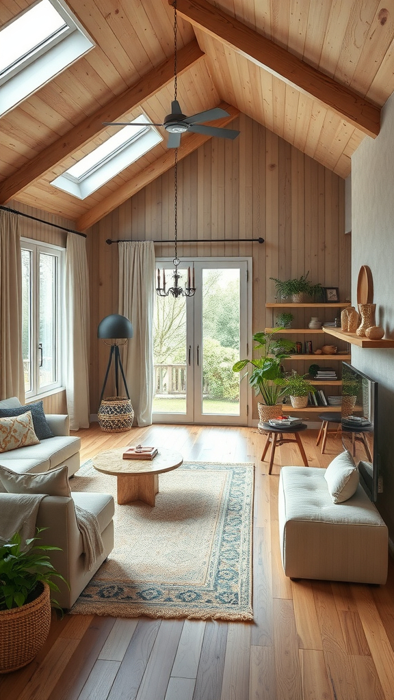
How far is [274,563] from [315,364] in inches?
160

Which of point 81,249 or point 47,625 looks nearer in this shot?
point 47,625

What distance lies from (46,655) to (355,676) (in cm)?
136

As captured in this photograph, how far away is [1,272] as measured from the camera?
521 centimetres

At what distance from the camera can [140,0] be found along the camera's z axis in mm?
4238

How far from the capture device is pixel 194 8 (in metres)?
4.27

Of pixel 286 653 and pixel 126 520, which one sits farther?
pixel 126 520

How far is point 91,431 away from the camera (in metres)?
7.12

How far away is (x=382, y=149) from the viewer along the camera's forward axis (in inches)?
147

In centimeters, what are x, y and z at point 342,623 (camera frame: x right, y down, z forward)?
(73, 138, 272)

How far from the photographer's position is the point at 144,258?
24.6 ft

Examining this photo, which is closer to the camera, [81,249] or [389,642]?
[389,642]

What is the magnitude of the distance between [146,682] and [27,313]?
462 centimetres

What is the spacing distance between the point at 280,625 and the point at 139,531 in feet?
4.60

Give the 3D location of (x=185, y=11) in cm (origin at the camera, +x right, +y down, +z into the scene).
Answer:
(-9, -265, 424)

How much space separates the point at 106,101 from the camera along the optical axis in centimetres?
525

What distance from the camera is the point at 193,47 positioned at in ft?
17.4

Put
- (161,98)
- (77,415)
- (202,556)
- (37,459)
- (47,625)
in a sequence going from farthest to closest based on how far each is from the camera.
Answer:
(77,415), (161,98), (37,459), (202,556), (47,625)

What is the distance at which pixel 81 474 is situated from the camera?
5.12m

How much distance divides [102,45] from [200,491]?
383cm

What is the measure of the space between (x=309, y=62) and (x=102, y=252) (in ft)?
14.2

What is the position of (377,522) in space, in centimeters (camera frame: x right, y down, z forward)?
(103, 98, 308)

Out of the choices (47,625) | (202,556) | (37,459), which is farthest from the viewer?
(37,459)
